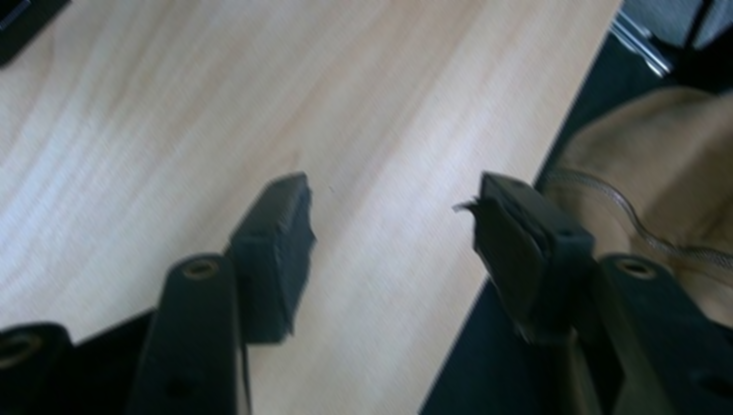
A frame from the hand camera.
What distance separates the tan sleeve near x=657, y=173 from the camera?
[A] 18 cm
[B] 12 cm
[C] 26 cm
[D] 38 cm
C
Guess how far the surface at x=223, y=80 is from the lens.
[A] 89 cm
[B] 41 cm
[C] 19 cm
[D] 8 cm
C
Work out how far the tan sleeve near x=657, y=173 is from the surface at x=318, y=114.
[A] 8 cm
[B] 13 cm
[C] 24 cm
C
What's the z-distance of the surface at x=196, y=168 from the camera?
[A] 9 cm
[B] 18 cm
B
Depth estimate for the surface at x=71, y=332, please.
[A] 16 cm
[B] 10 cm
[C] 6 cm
A
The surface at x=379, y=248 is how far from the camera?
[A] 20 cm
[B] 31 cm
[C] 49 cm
A
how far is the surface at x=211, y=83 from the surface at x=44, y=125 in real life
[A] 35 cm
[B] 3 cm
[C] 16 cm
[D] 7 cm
D
